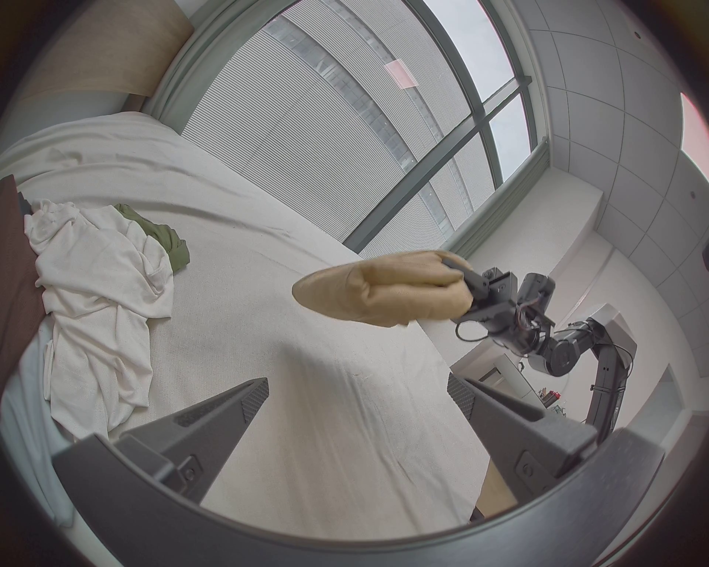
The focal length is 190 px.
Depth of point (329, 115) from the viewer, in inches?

34.4 inches

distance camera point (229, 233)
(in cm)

41.0 centimeters

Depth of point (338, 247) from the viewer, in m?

1.145 meters

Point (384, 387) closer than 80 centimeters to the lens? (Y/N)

Y

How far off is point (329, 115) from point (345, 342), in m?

1.197 meters

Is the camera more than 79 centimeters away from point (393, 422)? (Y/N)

N

